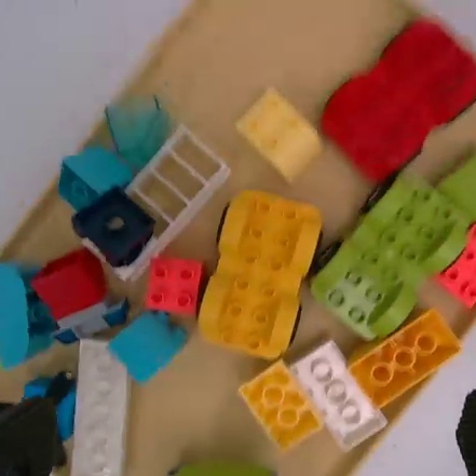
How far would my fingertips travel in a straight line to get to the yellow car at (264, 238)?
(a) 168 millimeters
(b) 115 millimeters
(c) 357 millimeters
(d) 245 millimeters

(a)

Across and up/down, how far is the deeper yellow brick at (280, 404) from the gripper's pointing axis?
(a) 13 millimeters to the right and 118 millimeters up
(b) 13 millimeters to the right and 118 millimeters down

(b)

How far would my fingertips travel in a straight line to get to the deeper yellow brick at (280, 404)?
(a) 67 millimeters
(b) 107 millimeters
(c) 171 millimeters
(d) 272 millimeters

(c)

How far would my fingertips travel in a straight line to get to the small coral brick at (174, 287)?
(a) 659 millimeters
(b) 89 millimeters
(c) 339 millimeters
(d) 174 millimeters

(d)

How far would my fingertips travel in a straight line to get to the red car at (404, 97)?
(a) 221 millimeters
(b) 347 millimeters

(a)

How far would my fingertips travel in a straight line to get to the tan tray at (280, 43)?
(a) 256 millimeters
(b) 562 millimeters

(a)

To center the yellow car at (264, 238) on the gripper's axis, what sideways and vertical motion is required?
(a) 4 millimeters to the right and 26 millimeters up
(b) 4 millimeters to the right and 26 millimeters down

(b)

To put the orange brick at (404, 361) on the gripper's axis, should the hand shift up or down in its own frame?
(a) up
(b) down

(b)

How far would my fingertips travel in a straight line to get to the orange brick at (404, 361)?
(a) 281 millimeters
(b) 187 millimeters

(b)

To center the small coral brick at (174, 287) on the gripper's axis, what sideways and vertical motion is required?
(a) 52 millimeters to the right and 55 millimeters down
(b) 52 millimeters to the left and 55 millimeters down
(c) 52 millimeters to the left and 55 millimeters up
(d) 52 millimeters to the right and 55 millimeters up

(b)

